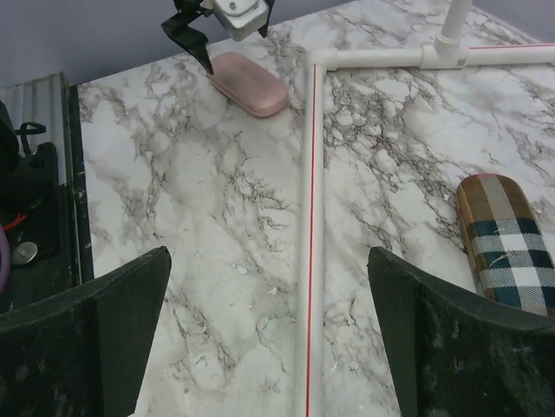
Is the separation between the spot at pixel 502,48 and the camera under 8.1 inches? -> nope
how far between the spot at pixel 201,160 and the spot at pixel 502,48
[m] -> I get 0.460 meters.
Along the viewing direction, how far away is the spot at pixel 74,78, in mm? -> The spot at pixel 74,78 sits about 620 millimeters away.
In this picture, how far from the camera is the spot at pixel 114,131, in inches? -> It's roughly 19.8 inches from the lens.
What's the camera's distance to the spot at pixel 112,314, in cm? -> Looks like 10.0 centimeters.
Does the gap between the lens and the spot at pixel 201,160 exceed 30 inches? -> nope
